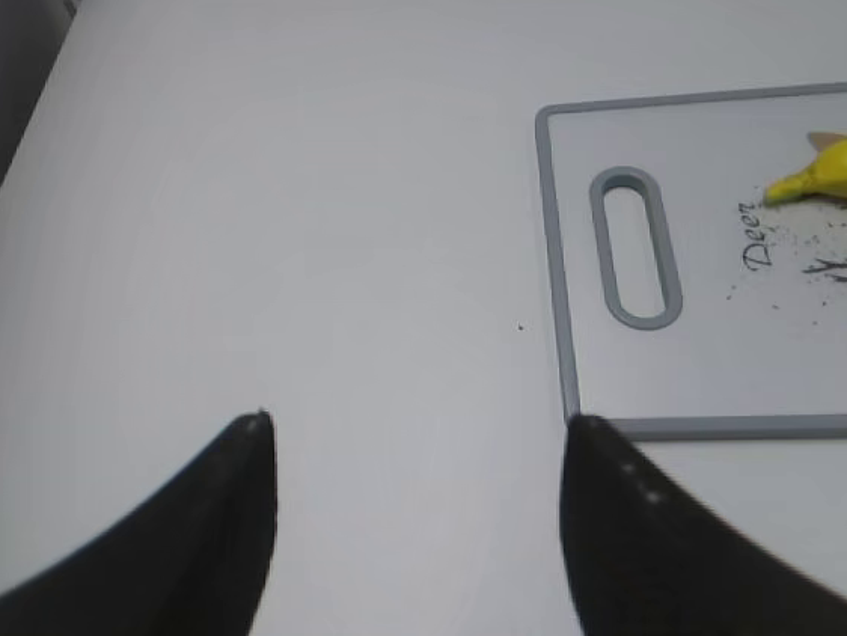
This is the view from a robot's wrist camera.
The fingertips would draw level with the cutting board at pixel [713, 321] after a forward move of 26 centimetres.
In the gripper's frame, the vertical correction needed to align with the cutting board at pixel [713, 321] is 9 centimetres down.
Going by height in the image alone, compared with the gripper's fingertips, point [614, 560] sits lower.
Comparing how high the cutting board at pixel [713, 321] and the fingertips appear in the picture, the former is higher.
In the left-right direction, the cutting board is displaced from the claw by 16 centimetres right.
